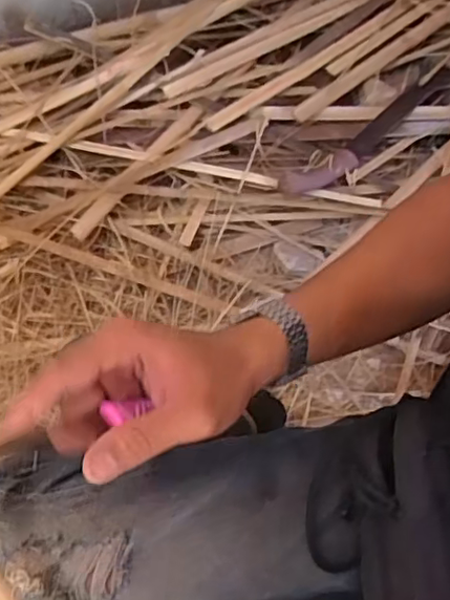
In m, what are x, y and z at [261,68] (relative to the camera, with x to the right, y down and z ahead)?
(0.056, -0.367, 1.046)

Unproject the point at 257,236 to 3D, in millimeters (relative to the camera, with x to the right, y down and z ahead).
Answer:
(47, -94, 980)

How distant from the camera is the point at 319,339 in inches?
17.59

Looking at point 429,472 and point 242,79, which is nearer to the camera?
point 429,472

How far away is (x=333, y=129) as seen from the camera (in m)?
1.031

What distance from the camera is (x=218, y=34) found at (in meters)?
1.064

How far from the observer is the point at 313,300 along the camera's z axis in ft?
1.461

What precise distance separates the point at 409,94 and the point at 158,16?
43.0 centimetres

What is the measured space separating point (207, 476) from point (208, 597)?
0.075m

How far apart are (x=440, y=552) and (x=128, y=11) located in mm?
1025

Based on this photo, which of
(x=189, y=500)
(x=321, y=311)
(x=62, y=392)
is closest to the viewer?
(x=62, y=392)

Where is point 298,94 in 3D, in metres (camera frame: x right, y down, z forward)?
(0.116, -0.330, 1.062)

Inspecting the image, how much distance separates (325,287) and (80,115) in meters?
0.625

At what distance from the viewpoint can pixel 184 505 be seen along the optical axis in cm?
39.6

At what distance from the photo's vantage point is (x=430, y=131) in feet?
3.435

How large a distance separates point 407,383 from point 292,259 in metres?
0.244

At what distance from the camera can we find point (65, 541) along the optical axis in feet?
1.181

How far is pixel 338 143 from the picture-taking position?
103.4 centimetres

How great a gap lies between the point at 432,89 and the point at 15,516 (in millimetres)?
968

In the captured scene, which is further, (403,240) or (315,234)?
(315,234)

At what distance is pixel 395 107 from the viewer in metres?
1.048

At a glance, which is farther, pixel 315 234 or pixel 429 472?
pixel 315 234

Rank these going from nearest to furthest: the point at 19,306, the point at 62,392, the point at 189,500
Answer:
the point at 62,392
the point at 189,500
the point at 19,306
